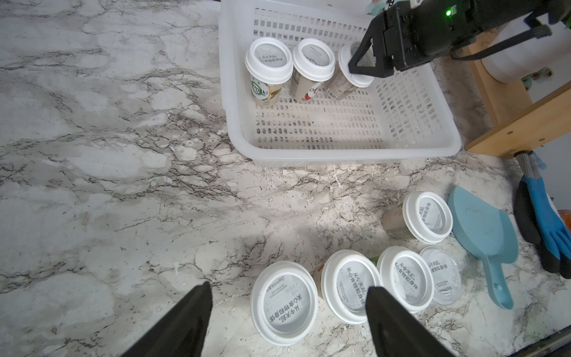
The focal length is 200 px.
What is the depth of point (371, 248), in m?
0.325
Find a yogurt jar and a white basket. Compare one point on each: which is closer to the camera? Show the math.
Yogurt jar: pixel (268, 55), depth ~ 30.0 cm
White basket: pixel (391, 122), depth ~ 38.4 cm
Compare the depths: 30.0 < 38.4
Closer: yogurt jar
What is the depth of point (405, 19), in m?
0.224
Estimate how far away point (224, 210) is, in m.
0.287
